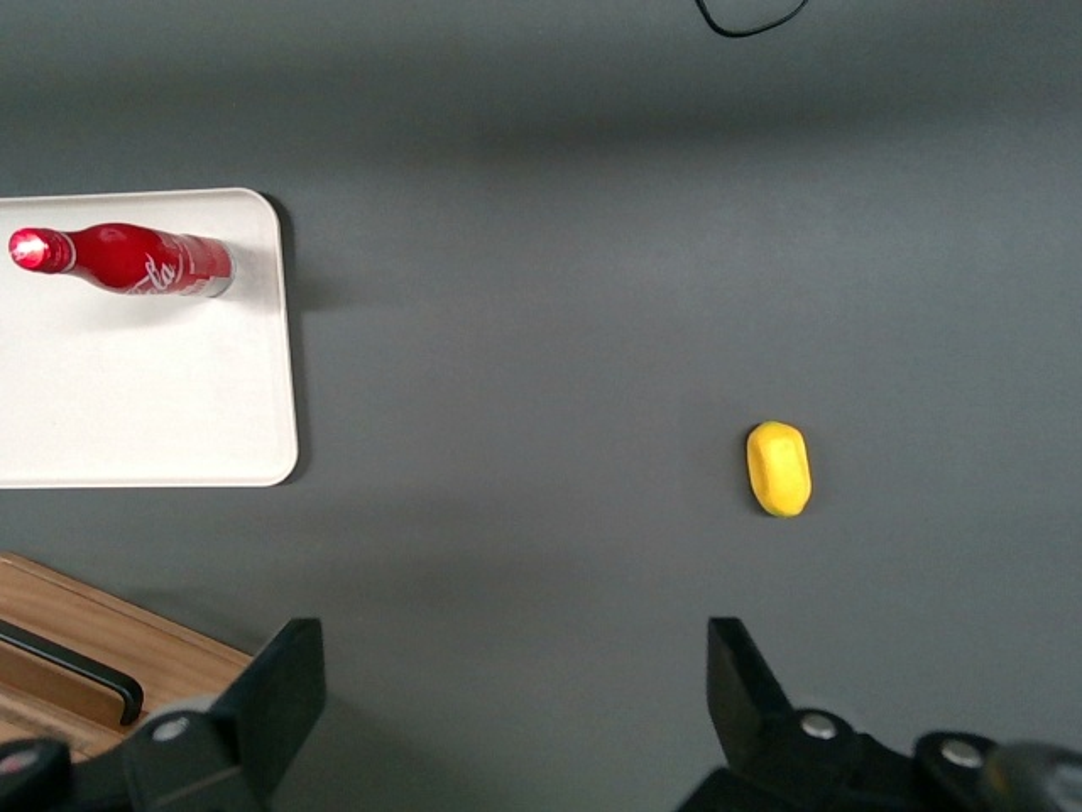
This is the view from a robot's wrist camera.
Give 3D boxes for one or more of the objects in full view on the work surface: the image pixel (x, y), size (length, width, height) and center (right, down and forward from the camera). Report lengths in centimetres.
yellow oval object: [780, 474], [7.5, 4.6, 4.3], [19.9, 5.2, 54.8] cm

